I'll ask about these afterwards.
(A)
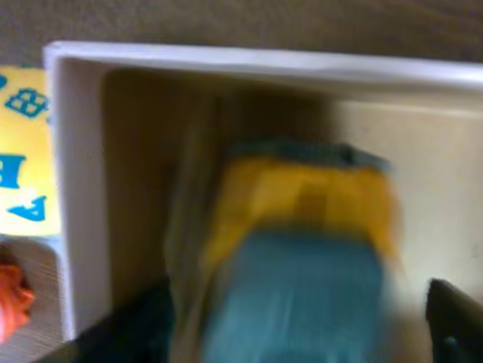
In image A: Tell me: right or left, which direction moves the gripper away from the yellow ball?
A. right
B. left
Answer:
A.
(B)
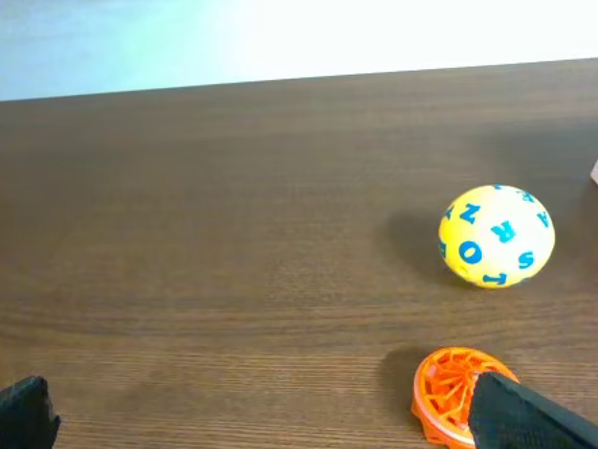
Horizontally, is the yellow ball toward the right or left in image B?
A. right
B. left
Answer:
A.
